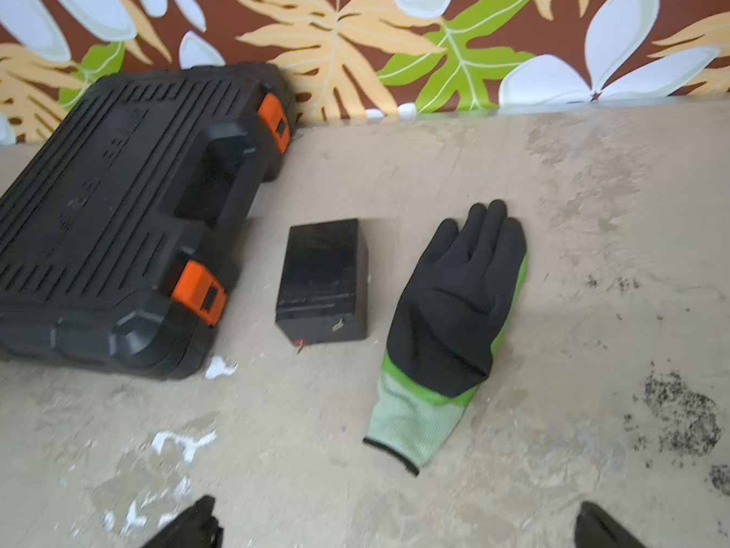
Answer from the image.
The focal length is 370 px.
Operator: If a person has spotted the orange latch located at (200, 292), is looking rightward in the picture the right advice for finding the black-and-green work glove?
Robot: Yes.
Operator: If I rotate the picture 270 degrees clockwise, is the gripper above or below the black-and-green work glove?
Robot: Below.
